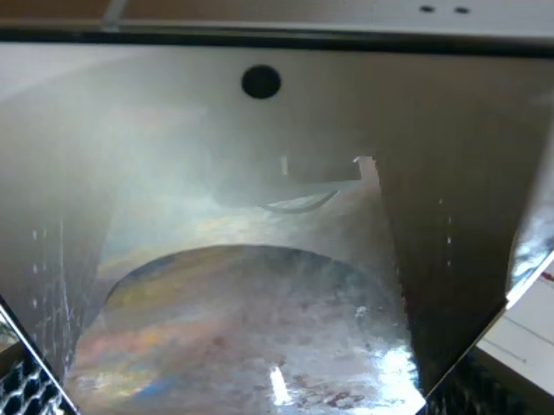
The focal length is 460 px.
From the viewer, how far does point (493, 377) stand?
0.250 feet

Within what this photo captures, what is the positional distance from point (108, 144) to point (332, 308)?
42mm

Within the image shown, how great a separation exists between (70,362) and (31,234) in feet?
0.115

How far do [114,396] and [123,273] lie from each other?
0.137ft

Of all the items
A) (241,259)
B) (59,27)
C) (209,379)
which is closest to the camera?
(59,27)

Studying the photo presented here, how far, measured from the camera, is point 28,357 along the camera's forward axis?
7.9cm

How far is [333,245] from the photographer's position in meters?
0.062

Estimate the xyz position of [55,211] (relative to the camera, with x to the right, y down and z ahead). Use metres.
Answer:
(-0.028, 0.001, 0.056)

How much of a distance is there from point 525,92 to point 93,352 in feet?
0.252

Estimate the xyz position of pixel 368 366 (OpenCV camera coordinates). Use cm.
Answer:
(1.7, 3.0, 8.6)

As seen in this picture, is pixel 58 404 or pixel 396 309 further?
pixel 58 404

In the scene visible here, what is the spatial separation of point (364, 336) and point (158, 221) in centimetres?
4.1

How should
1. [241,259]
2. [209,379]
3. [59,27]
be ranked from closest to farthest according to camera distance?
[59,27] < [241,259] < [209,379]

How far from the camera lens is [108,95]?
4.5cm

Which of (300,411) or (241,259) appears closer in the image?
(241,259)

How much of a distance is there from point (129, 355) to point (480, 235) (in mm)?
62

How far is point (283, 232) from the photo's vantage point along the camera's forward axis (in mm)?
60

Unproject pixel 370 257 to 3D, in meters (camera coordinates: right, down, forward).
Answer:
(0.013, 0.007, 0.064)

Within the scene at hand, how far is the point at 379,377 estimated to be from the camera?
3.52 inches

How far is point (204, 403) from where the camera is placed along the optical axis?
9.6 cm

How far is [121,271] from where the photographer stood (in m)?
0.065

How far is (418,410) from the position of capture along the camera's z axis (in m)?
0.099

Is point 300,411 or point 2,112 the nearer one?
point 2,112
